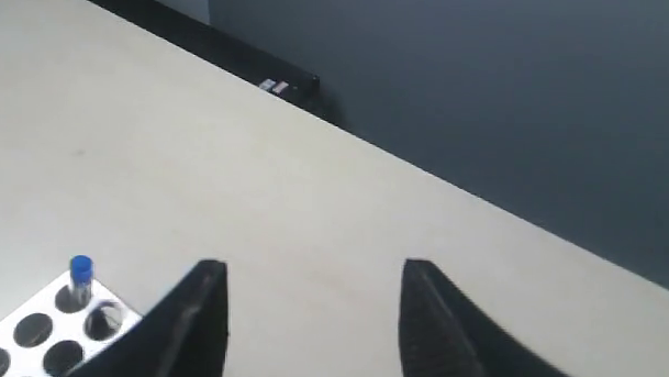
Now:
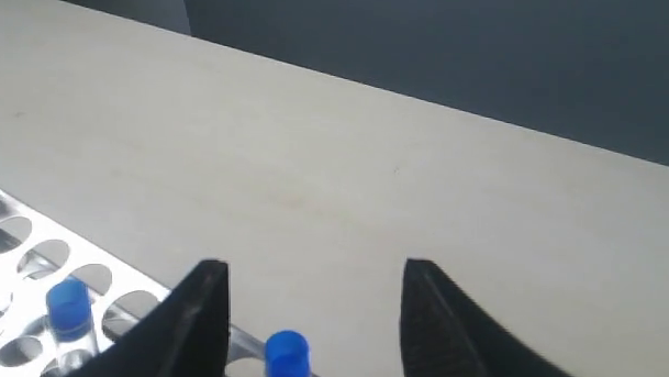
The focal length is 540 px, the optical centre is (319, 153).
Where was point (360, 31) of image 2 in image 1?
[381, 60]
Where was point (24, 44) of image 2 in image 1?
[75, 66]
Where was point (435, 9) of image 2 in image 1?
[455, 58]
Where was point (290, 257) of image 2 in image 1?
[327, 343]
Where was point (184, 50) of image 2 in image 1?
[226, 92]
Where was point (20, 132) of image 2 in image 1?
[85, 177]
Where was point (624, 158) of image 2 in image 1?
[608, 269]
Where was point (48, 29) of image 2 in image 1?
[96, 49]
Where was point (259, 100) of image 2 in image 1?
[297, 164]
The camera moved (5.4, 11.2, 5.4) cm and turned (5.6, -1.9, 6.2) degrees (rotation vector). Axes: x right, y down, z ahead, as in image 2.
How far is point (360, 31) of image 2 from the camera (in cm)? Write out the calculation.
Same point in image 1: (381, 60)
Lens distortion: small
Without the rotation = (381, 60) rotated by (-5.6, 1.9, -6.2) degrees = (391, 106)
Disparity in y = 106 − 31 = 75 px
Pixels from centre = 106 − 153 = -47 px
Depth = (focal length × move down − pixels from centre × move ahead) ÷ disparity = (540 × 11.2 − (-47) × 5.4) ÷ 75 = (6048 − (-253.8)) ÷ 75 = 6301.8 ÷ 75 = 84.0 cm
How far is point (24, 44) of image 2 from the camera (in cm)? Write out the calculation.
Same point in image 1: (75, 66)
Lens distortion: small
Without the rotation = (75, 66) rotated by (-5.6, 1.9, -6.2) degrees = (93, 145)
Disparity in y = 145 − 44 = 101 px
Pixels from centre = 145 − 153 = -8 px
Depth = (focal length × move down − pixels from centre × move ahead) ÷ disparity = (540 × 11.2 − (-8) × 5.4) ÷ 101 = (6048 − (-43.2)) ÷ 101 = 6091.2 ÷ 101 = 60.3 cm
